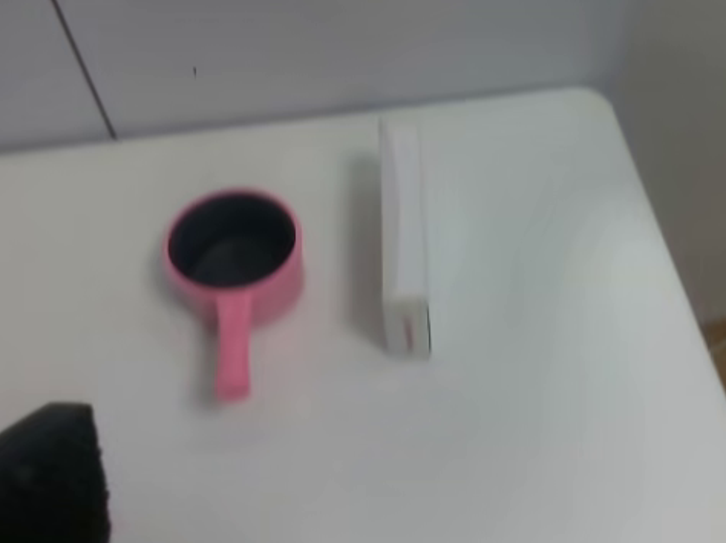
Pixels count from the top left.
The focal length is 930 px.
Input: What width must the gripper clear to close on the carton?
Output: 1.1 inches.
Input: Please estimate the real-world length of the carton, taking its longest visible dimension.
Output: 6.5 inches.
